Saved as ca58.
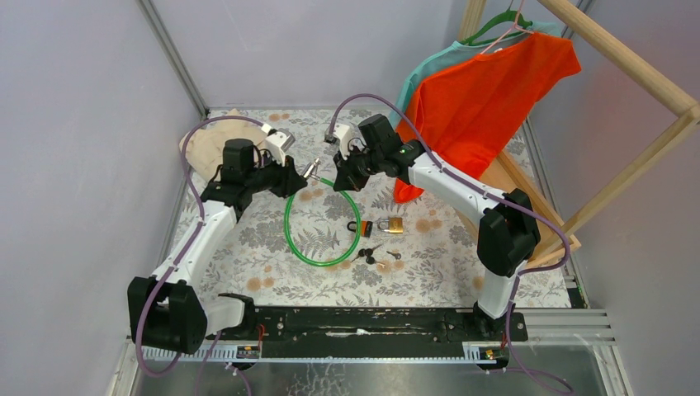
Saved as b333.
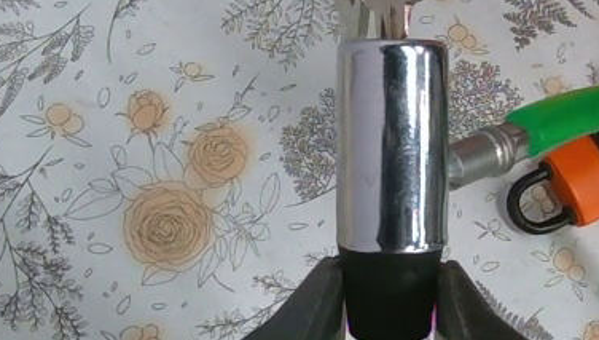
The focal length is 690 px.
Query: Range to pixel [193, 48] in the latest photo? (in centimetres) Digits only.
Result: 34.8
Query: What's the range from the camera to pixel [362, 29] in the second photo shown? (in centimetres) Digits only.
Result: 13.7
